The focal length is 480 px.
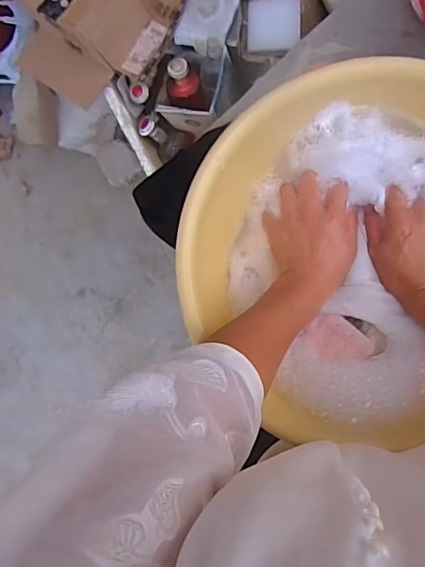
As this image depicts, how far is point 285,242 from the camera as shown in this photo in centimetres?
53.4

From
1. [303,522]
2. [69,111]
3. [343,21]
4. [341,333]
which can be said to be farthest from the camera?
[69,111]

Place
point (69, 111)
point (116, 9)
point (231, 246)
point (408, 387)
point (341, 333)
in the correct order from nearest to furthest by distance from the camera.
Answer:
1. point (408, 387)
2. point (341, 333)
3. point (231, 246)
4. point (116, 9)
5. point (69, 111)

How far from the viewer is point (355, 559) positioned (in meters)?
0.219

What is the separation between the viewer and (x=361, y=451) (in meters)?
0.374

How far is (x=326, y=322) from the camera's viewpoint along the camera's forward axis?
531mm

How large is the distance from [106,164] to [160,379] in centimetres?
130.1

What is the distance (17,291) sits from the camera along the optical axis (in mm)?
1623

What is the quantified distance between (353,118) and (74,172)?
1230 millimetres

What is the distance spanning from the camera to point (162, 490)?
258 mm

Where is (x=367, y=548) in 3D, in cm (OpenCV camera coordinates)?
(7.7, 13.1, 22.7)

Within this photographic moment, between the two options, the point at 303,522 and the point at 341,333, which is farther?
the point at 341,333

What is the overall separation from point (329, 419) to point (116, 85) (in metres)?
1.087

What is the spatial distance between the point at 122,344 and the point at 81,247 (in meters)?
0.338

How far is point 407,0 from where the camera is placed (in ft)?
3.179

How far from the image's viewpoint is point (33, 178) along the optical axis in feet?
5.356

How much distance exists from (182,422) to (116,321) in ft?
4.218

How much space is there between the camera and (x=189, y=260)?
1.629 ft

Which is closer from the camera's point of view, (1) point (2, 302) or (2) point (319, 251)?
(2) point (319, 251)

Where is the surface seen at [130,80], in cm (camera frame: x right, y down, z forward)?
(-20.8, -52.4, 131.2)

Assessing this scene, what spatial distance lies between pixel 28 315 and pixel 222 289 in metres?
1.221

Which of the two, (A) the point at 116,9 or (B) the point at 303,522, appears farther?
(A) the point at 116,9

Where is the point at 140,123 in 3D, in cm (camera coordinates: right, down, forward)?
(-17.4, -39.5, 125.0)
